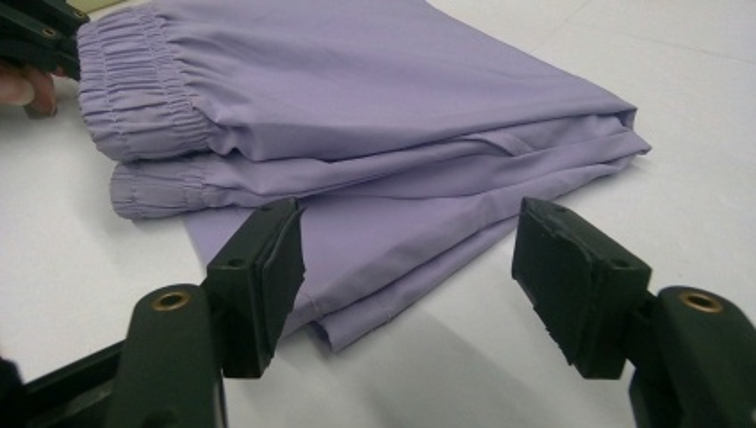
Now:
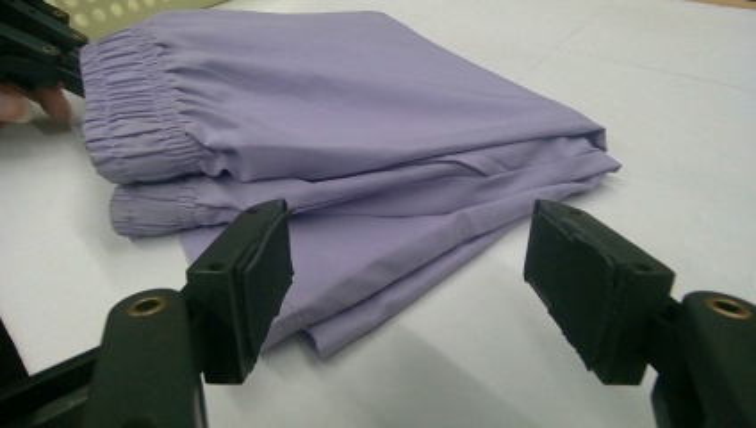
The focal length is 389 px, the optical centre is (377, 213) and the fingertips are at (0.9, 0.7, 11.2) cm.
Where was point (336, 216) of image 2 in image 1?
[354, 198]
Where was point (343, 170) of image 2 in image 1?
[362, 150]
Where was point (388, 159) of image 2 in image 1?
[410, 138]
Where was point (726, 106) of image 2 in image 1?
[746, 83]
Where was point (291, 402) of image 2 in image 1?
[302, 394]
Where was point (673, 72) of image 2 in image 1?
[689, 47]
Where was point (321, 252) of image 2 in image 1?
[339, 236]
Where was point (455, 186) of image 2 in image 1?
[479, 166]
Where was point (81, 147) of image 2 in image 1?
[80, 123]
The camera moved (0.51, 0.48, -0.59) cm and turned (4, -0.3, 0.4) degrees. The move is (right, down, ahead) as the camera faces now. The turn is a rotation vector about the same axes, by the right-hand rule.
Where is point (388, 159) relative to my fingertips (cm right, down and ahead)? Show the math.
Match in image 1: (410, 138)
Lens distortion: small, but the point shifts too little to triangulate reliably
Depth by eye ≈ 16.1 cm
Right of the camera = (x − centre x) × depth ÷ focal length = (388 − 377) × 16.1 ÷ 389 = 0.5 cm
Down from the camera = (y − centre y) × depth ÷ focal length = (159 − 213) × 16.1 ÷ 389 = -2.2 cm
From the fingertips = (right, down, depth) − fingertips = (0.5, -2.2, 16.1) − (0.9, 0.7, 11.2) = (-0.4, -2.9, 4.9) cm
Is that point where the fingertips would close? no
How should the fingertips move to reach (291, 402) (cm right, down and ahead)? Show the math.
Match in image 1: (302, 394)
Lens distortion: small
Without the rotation = (302, 394) rotated by (-4, 0.3, -0.4) degrees = (303, 429)
Parallax in y = 429 − 402 = 27 px
Pixels from centre = 429 − 213 = 216 px
Depth = (focal length × move down − pixels from centre × move ahead) ÷ parallax = (389 × 0.48 − 216 × (-0.59)) ÷ 27 = (186.72 − (-127.44)) ÷ 27 = 314.16 ÷ 27 = 11.6 cm
Right of the camera = (x − centre x) × depth ÷ focal length = (291 − 377) × 11.6 ÷ 389 = -2.6 cm
Down from the camera = (y − centre y) × depth ÷ focal length = (402 − 213) × 11.6 ÷ 389 = 5.6 cm
From the fingertips = (right, down, depth) − fingertips = (-2.6, 5.6, 11.6) − (0.9, 0.7, 11.2) = (-3.5, 4.9, 0.4) cm
Is that point where the fingertips would close? no
